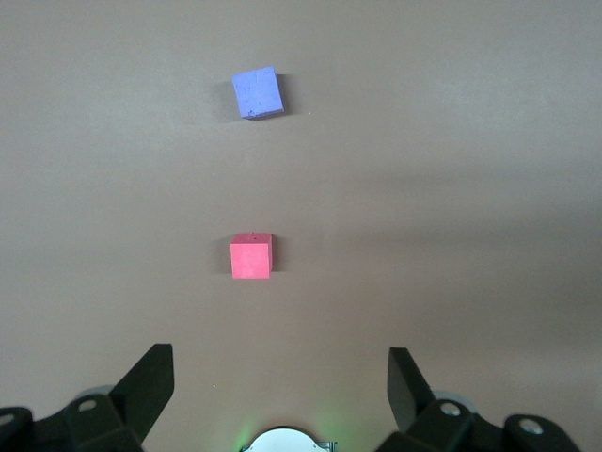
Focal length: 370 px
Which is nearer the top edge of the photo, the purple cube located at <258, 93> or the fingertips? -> the purple cube located at <258, 93>
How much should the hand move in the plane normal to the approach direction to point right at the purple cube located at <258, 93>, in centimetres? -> 5.5 to the left, 22.4 up
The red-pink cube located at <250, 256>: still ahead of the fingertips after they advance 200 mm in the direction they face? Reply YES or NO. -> YES
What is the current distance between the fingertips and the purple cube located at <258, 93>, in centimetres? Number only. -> 43.9
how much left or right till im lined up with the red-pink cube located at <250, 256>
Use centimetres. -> 7.4 to the left
